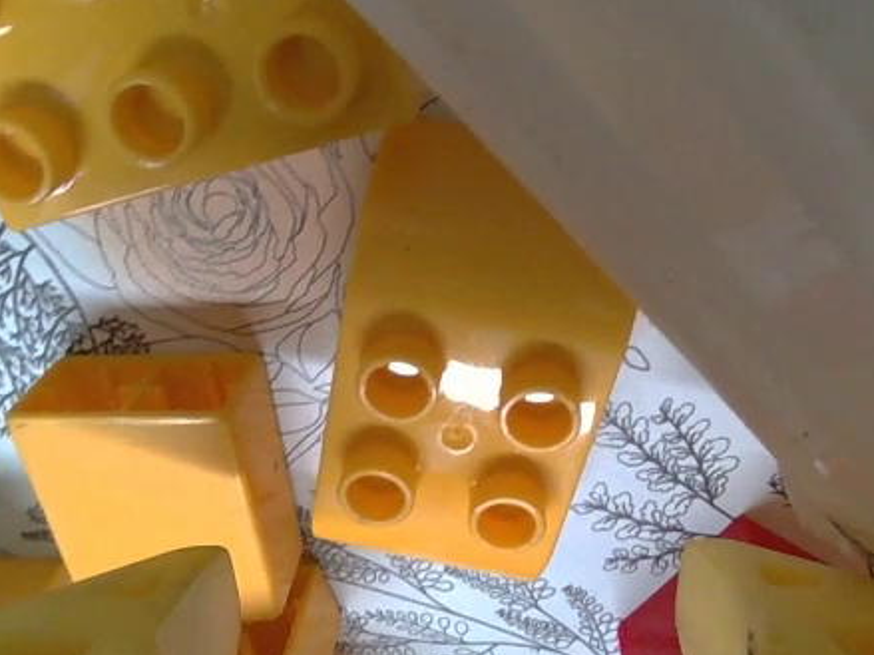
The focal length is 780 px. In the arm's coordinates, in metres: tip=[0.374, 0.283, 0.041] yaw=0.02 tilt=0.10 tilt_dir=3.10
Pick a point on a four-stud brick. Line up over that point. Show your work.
Four-stud brick: at (472, 345)
Going straight down, the gripper lands at: (461, 543)
Offset right in the picture: about 0.002 m
Offset up in the picture: about 0.029 m
Picture right, in the arm's axes = (cos(yaw), sin(yaw)) = (cos(0.02), sin(0.02)) = (1.000, 0.020)
Picture up, in the arm's axes = (-sin(yaw), cos(yaw)) = (-0.020, 1.000)
Move = offset right * picture right + offset up * picture up = 0.002 * (1.000, 0.020) + 0.029 * (-0.020, 1.000) = (0.001, 0.029) m
Target = tip + move = (0.374, 0.283) + (0.001, 0.029) = (0.375, 0.312) m
Distance to move = sqrt(0.001^2 + 0.029^2) = 0.029 m
Lined up already (within 0.02 m)? 0.029 >= 0.02, so no
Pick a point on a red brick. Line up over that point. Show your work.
Red brick: at (657, 644)
Going straight down, the gripper lands at: (461, 543)
Offset right in the picture: about 0.030 m
Offset up in the picture: about -0.031 m
Picture right, in the arm's axes = (cos(yaw), sin(yaw)) = (cos(0.02), sin(0.02)) = (1.000, 0.020)
Picture up, in the arm's axes = (-sin(yaw), cos(yaw)) = (-0.020, 1.000)
Move = offset right * picture right + offset up * picture up = 0.030 * (1.000, 0.020) + (-0.031) * (-0.020, 1.000) = (0.031, -0.030) m
Target = tip + move = (0.374, 0.283) + (0.031, -0.030) = (0.405, 0.253) m
Distance to move = sqrt(0.031^2 + (-0.030)^2) = 0.043 m
Lined up already (within 0.02 m)? 0.043 >= 0.02, so no
